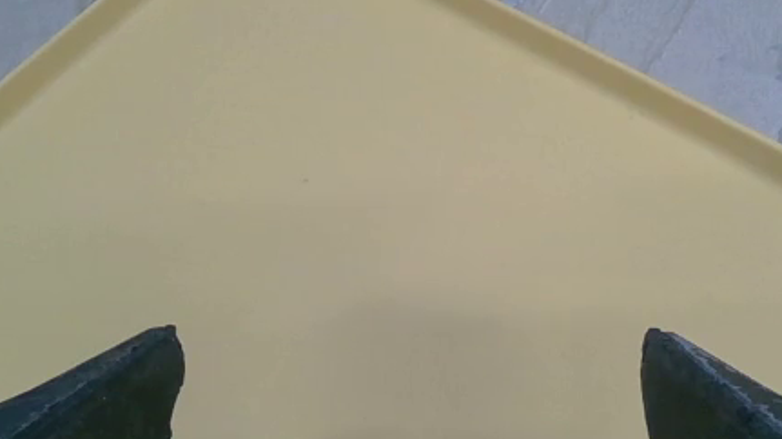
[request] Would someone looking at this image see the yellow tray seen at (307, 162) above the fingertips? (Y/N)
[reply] Y
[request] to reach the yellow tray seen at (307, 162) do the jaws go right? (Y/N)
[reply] N
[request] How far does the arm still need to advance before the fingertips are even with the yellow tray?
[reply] roughly 4.4 inches
